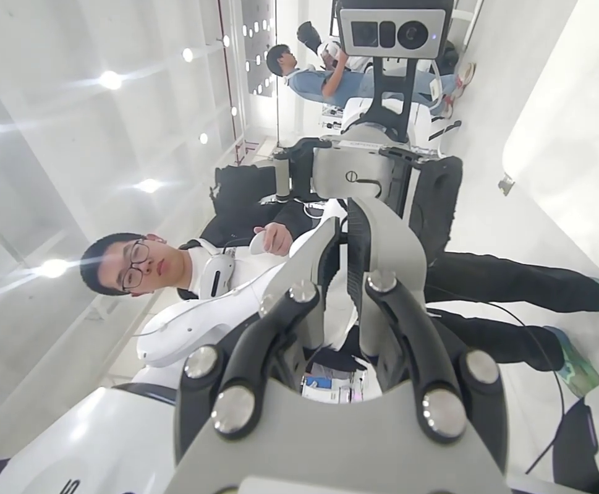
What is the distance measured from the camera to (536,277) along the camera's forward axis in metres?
0.797

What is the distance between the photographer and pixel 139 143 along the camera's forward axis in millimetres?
4642

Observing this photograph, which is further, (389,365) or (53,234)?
(53,234)

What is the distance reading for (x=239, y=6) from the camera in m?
5.402

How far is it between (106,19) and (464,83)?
4627 mm

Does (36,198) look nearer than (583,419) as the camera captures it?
No

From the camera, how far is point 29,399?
4081 mm

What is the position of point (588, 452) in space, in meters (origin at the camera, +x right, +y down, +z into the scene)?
(0.622, 0.440, 0.554)

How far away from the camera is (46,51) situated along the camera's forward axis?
11.015 feet

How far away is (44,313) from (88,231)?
1085mm

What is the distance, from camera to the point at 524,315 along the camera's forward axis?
46.21 inches

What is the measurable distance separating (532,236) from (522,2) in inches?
57.16

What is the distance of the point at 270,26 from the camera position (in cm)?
547.7

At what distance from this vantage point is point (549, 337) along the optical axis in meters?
0.907

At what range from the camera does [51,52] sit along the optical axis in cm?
339.7

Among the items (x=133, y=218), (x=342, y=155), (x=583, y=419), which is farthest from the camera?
(x=133, y=218)

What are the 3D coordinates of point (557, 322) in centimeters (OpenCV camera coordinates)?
(104.2, 30.4, 100.2)

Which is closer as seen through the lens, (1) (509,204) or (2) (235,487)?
(2) (235,487)

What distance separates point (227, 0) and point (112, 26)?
2.677m

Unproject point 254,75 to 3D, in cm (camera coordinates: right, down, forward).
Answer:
(-101.6, -401.2, 619.7)

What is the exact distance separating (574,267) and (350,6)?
1.328 meters

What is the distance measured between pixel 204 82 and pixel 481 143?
18.378 ft

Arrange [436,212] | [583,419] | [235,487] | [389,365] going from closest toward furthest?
[235,487], [389,365], [436,212], [583,419]
